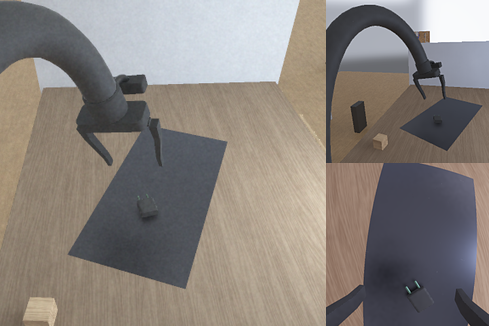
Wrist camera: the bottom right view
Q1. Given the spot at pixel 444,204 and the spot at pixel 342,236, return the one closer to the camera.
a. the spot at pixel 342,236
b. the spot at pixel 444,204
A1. a

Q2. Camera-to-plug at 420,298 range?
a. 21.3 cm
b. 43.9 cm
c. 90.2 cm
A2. a

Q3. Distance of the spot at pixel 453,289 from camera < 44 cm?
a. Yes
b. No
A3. a

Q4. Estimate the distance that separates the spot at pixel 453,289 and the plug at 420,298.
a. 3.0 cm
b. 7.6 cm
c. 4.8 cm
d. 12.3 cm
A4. b

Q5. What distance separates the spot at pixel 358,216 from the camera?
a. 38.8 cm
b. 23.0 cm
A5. b

